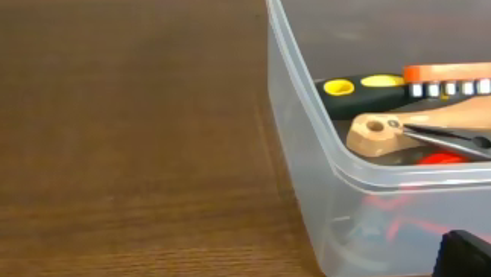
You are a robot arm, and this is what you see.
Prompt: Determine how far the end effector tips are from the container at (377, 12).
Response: Roughly 28.9 cm

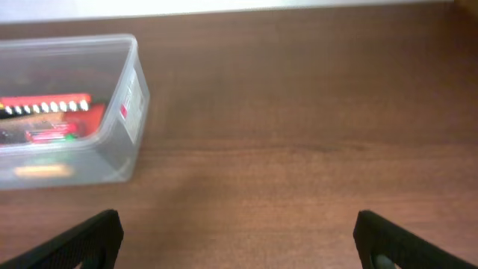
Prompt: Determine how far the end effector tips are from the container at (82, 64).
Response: Roughly 37.1 cm

